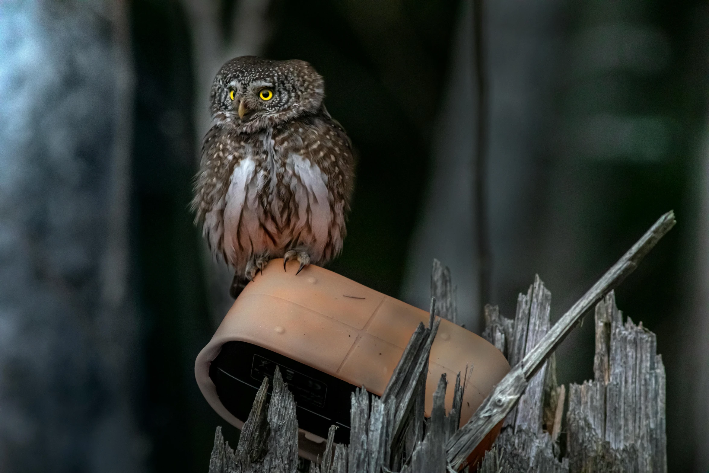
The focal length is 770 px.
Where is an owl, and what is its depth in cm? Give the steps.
Location: (271, 169)
Edges: (269, 60), (284, 269)
Size in pixels = sqrt((284 - 269)^2 + (269 - 60)^2) = 210 px
Physical size: about 14.5 cm
Depth = focal length * physical size / size in pixels = 770 * 14.5 / 210 = 53.2 cm
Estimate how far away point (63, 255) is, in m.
0.481
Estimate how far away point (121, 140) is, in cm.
49.4
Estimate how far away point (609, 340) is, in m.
0.501
